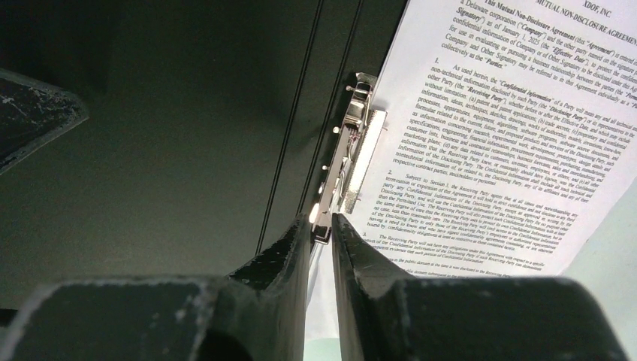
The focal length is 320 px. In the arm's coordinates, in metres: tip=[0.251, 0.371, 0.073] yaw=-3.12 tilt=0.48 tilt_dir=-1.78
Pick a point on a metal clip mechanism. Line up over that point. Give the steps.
Metal clip mechanism: at (363, 120)
Spot straight below the gripper: (309, 170)
Gap right in the picture ≈ 0.033 m
Gap up in the picture ≈ 0.031 m
Picture right, in the arm's axes = (cos(yaw), sin(yaw)) = (cos(-3.12), sin(-3.12)) = (-1.000, -0.022)
Picture up, in the arm's axes = (-sin(yaw), cos(yaw)) = (0.022, -1.000)
Move = gap right × picture right + gap up × picture up = 0.033 × (-1.000, -0.022) + 0.031 × (0.022, -1.000) = (-0.032, -0.032) m
Goal = tip + move = (0.251, 0.371) + (-0.032, -0.032) = (0.219, 0.339) m
Length of the move = √((-0.032)² + (-0.032)²) = 0.045 m
Lined up before the move (within 0.02 m)? 0.045 ≥ 0.02, so no
